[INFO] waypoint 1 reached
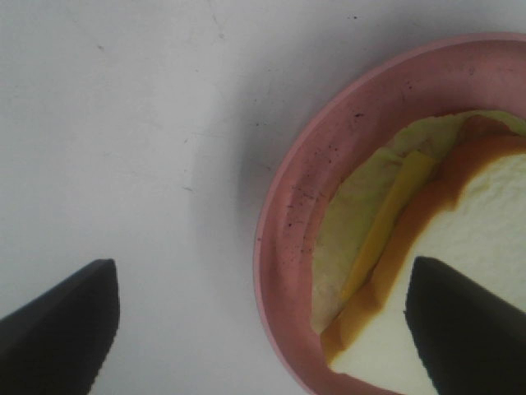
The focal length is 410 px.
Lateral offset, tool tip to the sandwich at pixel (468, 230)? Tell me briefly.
That's 8.8 centimeters right.

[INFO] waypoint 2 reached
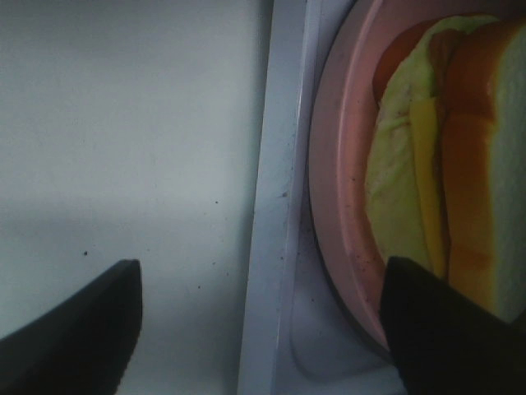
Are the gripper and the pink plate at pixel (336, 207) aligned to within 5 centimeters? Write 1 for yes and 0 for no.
1

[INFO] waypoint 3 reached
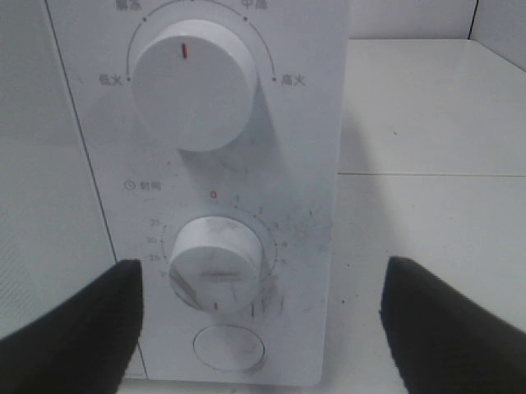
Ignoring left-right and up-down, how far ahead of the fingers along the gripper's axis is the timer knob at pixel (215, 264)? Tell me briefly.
3.2 centimeters in the pointing direction.

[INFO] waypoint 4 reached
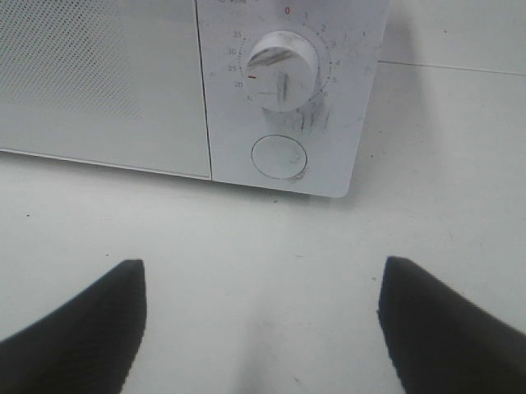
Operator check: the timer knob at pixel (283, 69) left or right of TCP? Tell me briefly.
Looks like right.

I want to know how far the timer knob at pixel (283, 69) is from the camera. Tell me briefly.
20.1 centimeters, roughly.

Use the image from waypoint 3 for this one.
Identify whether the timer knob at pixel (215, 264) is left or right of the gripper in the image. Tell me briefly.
I'm going with left.

